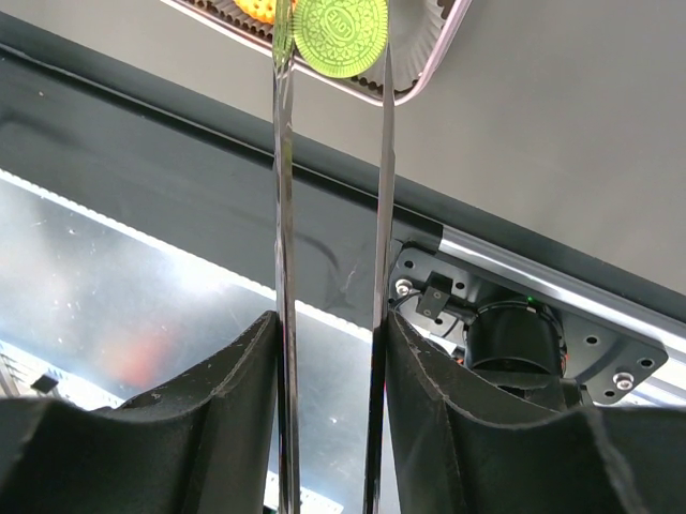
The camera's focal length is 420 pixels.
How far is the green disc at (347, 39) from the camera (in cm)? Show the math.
True size ~ 3.2 cm
Opposite edges: (295, 39), (386, 39)
Size in pixels = 386 - 295 = 91 px
Distance from the camera = focal length * true size / size in pixels = 420 * 3.2 / 91 = 14.8 cm
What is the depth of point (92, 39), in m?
0.30
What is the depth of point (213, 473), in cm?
6.3
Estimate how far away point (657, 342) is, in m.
0.29
